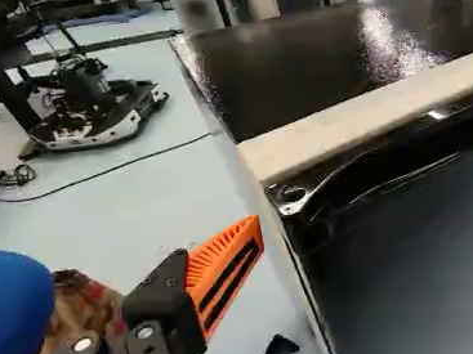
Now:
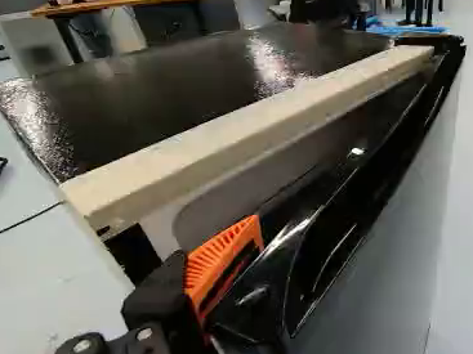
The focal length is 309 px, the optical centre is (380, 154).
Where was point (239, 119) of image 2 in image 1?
[386, 98]
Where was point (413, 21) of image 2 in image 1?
out of view
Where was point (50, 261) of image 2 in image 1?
[194, 183]
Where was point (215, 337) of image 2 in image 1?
moved
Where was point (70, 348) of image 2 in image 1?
on the gripper
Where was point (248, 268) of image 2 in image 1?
moved
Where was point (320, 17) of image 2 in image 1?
out of view
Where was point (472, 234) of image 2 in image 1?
out of view
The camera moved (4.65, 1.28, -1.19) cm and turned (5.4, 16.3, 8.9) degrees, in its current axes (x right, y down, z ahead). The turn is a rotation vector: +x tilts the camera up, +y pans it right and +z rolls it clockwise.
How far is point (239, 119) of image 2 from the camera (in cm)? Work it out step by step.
In image 1: (386, 98)
Lens distortion: small
With the camera's turn undone = (386, 98) rotated by (-5.4, -16.3, -8.9) degrees = (290, 133)
Parallax in x = 290 − 239 = 51 px
Pixels from centre = 290 − 380 = -90 px
Depth = (focal length × move right − pixels from centre × move ahead) / parallax = (309 × 4.65 − (-90) × (-1.19)) / 51 = (1436.85 − 107.1) / 51 = 1329.75 / 51 = 26.1 cm
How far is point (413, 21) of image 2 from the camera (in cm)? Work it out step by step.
In image 1: out of view, so can't triangulate
Estimated depth ≈ 411.1 cm
